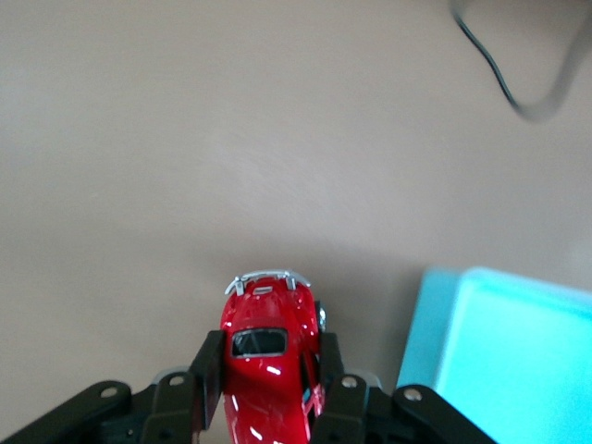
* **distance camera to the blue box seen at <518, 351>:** 32.4 centimetres
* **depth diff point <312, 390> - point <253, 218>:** -19.4 centimetres
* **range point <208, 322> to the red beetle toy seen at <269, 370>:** 21.5 centimetres
